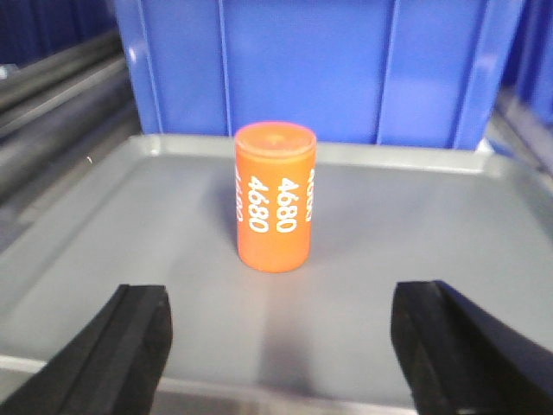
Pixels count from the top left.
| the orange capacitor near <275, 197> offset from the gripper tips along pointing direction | 116 millimetres. |
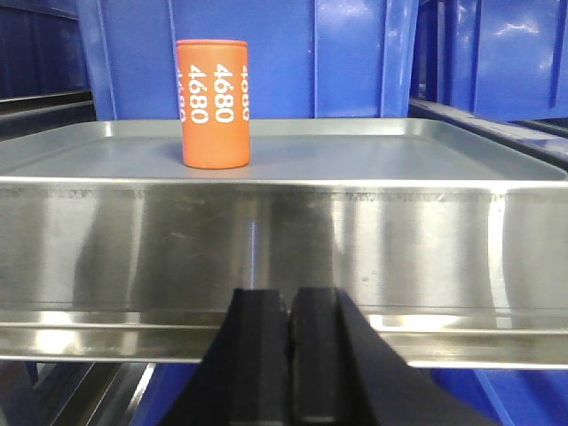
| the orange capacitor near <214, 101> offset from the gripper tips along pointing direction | 179 millimetres. |
